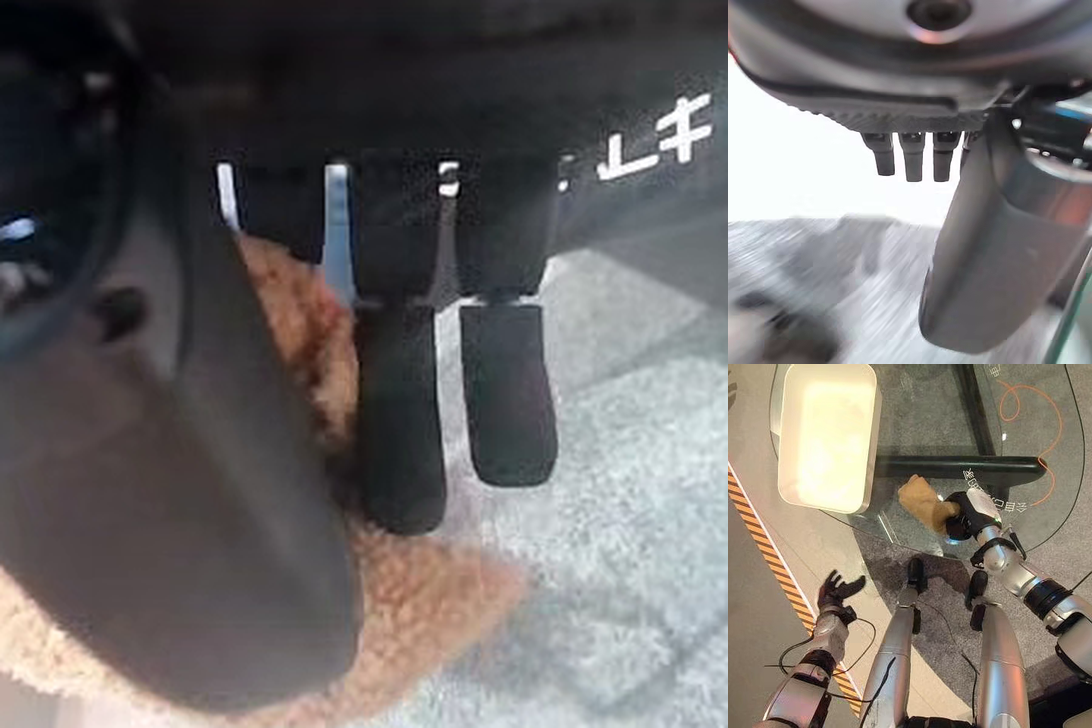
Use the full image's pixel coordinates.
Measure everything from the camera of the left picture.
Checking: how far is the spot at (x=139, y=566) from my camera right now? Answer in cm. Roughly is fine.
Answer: Roughly 6 cm from the viewpoint.
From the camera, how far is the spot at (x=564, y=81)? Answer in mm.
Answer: The spot at (x=564, y=81) sits about 59 mm away.
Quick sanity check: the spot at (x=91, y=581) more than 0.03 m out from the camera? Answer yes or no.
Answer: Yes.
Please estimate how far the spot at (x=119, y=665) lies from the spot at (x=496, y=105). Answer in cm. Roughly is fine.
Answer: Roughly 6 cm.
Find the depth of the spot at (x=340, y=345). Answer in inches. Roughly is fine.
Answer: Somewhere near 4 in.
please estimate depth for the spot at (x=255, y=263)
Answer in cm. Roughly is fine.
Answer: Somewhere near 10 cm.
